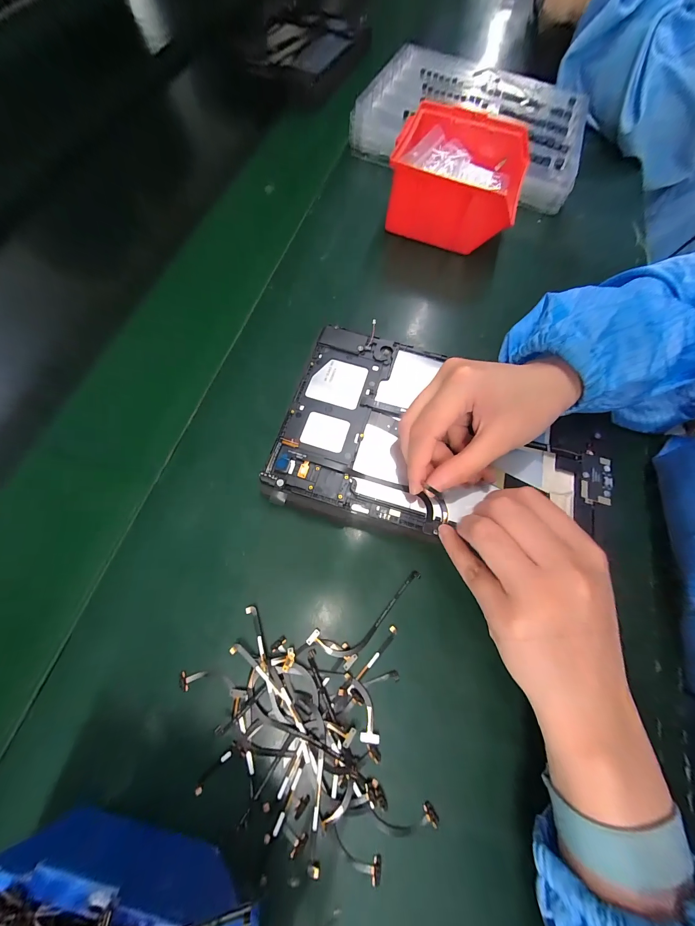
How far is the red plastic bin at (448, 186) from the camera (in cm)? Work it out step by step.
Opposite edges: (474, 110), (437, 247)
Physical span ≈ 15.8 cm
Span in the image = √((474 - 437)² + (247 - 110)²) = 142 px
Focal length ≈ 310 px
Distance from the camera = focal length × physical span / span in the image = 310 × 15.8 / 142 = 34.5 cm
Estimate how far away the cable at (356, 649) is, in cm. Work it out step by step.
Opposite edges: (307, 644), (419, 575)
Physical span ≈ 9.2 cm
Span in the image = √((419 - 307)² + (644 - 575)²) = 132 px
Distance from the camera = focal length × physical span / span in the image = 310 × 9.2 / 132 = 21.6 cm
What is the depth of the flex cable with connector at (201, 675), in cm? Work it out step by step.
Opposite edges: (179, 682), (233, 683)
Physical span ≈ 3.5 cm
Span in the image = √((233 - 179)² + (683 - 682)²) = 54 px
Distance from the camera = focal length × physical span / span in the image = 310 × 3.5 / 54 = 20.1 cm
